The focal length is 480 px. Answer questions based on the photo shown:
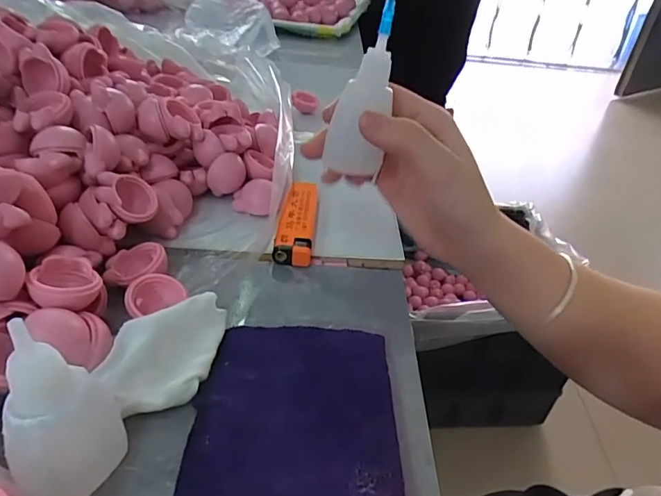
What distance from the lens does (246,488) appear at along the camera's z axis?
17.8cm

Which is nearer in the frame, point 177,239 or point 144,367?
point 144,367

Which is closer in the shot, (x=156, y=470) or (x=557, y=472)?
(x=156, y=470)

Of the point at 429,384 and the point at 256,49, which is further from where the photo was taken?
the point at 429,384

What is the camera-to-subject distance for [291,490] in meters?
0.179

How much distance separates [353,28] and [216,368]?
78.7cm

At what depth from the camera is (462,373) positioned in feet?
3.296

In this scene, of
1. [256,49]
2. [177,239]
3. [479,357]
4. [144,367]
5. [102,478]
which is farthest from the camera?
[479,357]

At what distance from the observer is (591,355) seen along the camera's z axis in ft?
1.047

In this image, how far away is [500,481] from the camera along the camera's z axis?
3.439ft

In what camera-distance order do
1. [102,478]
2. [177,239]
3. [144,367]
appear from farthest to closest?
[177,239]
[144,367]
[102,478]

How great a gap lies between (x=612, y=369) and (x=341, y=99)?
25.4 centimetres

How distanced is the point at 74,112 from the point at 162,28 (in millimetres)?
629

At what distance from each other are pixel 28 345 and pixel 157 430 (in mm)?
76

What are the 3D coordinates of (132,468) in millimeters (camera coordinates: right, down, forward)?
(-77, 86, 187)

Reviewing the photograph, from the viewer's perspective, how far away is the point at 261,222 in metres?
0.320

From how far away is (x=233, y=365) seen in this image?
221 mm

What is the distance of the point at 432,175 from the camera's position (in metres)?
0.255

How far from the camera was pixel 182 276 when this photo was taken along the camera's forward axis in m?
0.272

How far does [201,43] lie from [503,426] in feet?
3.296

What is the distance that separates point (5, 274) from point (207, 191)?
0.150 meters

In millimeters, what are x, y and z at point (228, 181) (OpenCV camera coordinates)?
(-69, -45, 325)

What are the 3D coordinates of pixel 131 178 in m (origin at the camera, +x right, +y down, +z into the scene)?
(-0.113, -0.040, 0.274)
